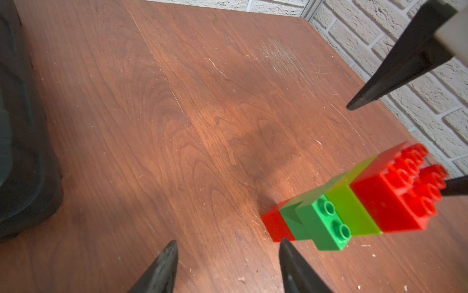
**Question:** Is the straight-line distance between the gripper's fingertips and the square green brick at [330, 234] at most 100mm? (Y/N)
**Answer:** Y.

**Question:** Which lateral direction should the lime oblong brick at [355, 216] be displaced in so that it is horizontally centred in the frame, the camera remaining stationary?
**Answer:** left

